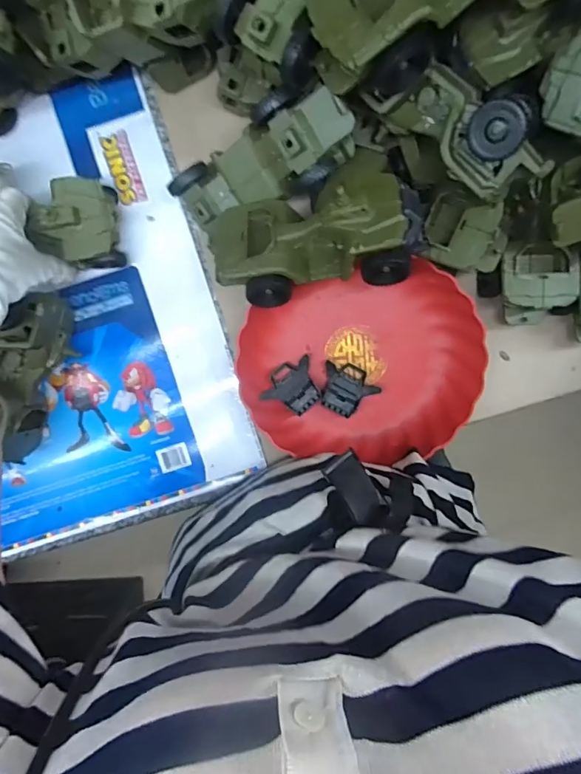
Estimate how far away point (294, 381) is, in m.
0.53
